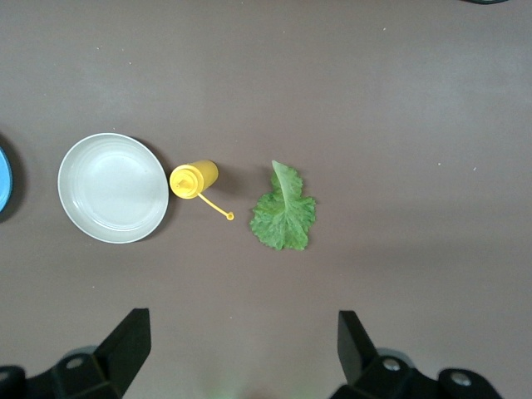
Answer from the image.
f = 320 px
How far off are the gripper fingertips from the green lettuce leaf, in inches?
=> 16.4 inches.
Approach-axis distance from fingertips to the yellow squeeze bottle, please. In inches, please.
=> 10.9 inches.
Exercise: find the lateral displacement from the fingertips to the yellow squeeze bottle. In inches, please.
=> Left: 3.5 inches.
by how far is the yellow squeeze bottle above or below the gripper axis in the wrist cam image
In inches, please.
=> Up: 2.3 inches.
